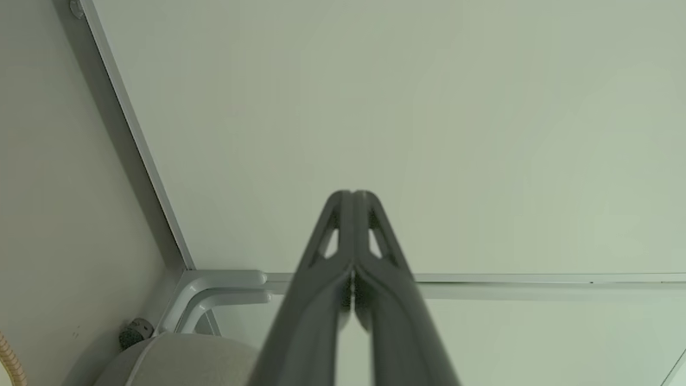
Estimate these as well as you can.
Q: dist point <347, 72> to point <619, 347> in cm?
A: 85.7 cm
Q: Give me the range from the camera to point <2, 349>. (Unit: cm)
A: 38.9 cm
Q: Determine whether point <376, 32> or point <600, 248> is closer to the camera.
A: point <376, 32>
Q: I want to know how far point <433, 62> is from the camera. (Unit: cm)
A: 62.4 cm
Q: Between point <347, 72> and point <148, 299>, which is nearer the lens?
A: point <347, 72>
